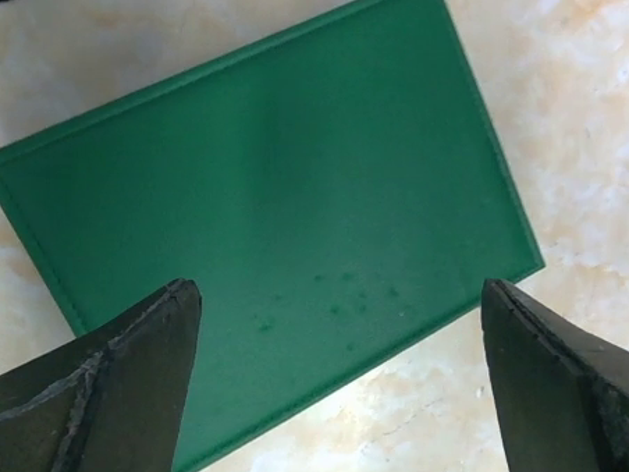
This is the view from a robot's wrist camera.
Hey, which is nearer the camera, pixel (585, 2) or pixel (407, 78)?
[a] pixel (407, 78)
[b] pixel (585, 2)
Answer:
[a]
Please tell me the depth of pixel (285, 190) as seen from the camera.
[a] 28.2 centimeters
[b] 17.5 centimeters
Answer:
[a]
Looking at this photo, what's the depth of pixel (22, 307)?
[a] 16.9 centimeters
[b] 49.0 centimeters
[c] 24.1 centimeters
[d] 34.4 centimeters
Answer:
[d]
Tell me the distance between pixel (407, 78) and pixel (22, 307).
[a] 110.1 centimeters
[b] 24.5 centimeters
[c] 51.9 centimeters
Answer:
[b]
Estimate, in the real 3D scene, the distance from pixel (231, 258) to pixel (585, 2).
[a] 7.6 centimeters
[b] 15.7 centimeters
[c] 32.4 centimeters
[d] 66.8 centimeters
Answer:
[c]
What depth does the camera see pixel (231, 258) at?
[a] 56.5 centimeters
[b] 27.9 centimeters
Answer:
[b]
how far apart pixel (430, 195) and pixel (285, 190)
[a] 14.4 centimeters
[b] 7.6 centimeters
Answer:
[b]
